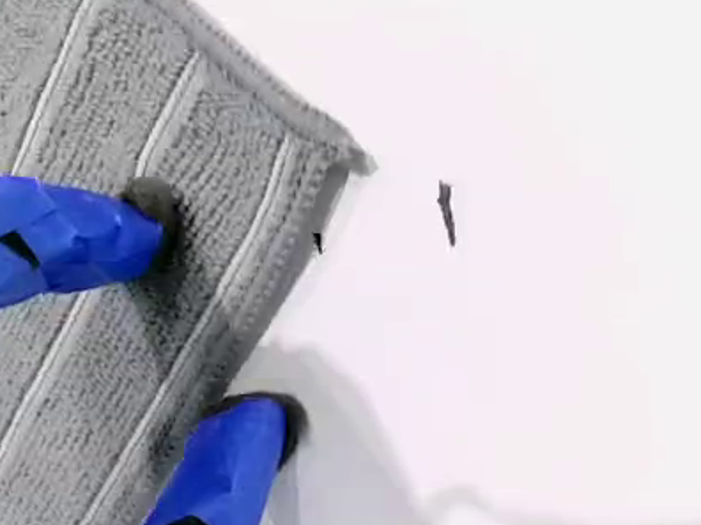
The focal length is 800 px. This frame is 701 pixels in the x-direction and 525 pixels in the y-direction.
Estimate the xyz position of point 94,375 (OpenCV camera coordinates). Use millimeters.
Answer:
(-57, 25, 175)

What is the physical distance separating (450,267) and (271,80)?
0.048 meters

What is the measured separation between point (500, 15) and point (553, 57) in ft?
0.037

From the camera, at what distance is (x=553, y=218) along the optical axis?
13.2 cm

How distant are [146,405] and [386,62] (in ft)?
0.283

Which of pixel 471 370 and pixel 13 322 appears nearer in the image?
pixel 471 370

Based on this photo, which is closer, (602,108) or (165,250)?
(602,108)

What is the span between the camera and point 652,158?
4.95 inches

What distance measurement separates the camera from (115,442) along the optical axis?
173 mm

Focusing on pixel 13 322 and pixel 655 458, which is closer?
pixel 655 458

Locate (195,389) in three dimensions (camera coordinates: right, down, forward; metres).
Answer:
(-0.032, 0.026, 0.163)

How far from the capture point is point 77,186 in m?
0.169

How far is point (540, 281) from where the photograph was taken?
0.133 metres

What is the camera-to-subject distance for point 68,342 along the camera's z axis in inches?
6.96

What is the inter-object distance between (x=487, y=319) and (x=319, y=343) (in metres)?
0.033

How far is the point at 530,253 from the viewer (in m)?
0.134

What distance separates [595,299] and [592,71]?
36mm

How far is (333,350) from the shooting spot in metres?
0.150

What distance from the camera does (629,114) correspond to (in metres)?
0.127

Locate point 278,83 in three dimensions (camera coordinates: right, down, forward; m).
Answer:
(-0.013, -0.033, 0.150)

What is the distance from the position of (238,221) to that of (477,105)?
0.162ft
